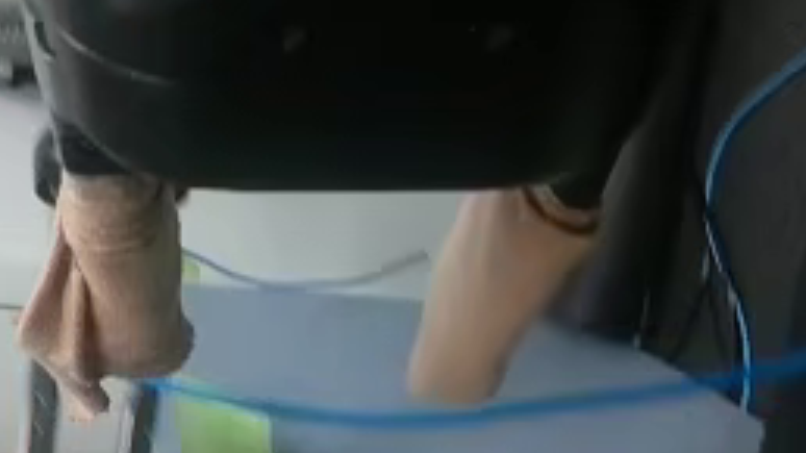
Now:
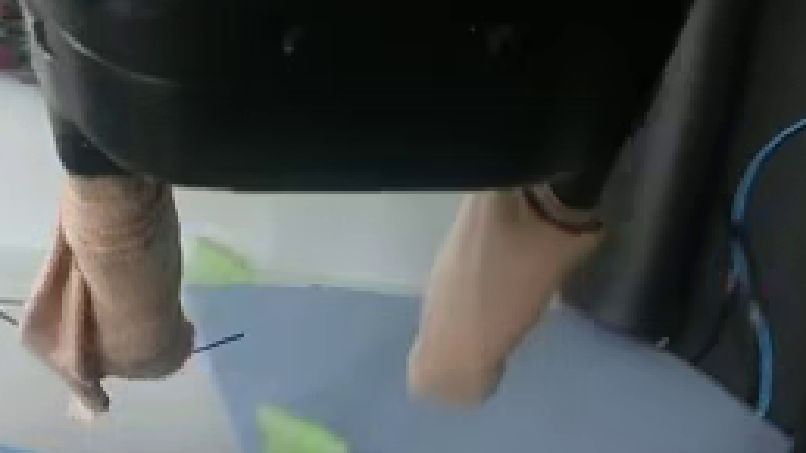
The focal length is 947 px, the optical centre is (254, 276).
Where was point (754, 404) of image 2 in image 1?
[737, 400]
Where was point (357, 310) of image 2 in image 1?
[306, 310]
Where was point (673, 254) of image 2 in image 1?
[642, 247]
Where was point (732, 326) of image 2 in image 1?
[707, 323]
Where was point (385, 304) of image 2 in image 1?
[338, 306]
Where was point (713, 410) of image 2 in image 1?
[691, 406]
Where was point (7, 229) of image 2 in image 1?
out of view
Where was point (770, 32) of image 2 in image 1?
[730, 9]
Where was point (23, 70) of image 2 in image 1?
out of view
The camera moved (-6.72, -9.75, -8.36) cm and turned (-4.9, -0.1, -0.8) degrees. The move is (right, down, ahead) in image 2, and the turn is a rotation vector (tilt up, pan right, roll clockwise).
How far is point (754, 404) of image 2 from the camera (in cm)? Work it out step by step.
In image 1: (737, 400)
Lens distortion: small
Corrected for the turn = (737, 400) rotated by (4.9, 0.1, 0.8) degrees = (734, 325)
Shift in y = 325 − 404 = -79 px
Pixels from centre = 325 − 276 = 49 px
Depth = (focal length × move down − pixels from centre × move ahead) ÷ shift = (947 × (-9.75) − 49 × (-8.36)) ÷ (-79) = (-9233.25 − (-409.64)) ÷ (-79) = -8823.61 ÷ (-79) = 111.7 cm
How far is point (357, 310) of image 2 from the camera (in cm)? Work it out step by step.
In image 1: (306, 310)
Lens distortion: small
Corrected for the turn = (306, 310) rotated by (4.9, 0.1, 0.8) degrees = (308, 230)
Shift in y = 230 − 310 = -80 px
Pixels from centre = 230 − 276 = -46 px
Depth = (focal length × move down − pixels from centre × move ahead) ÷ shift = (947 × (-9.75) − (-46) × (-8.36)) ÷ (-80) = (-9233.25 − 384.56) ÷ (-80) = -9617.81 ÷ (-80) = 120.2 cm
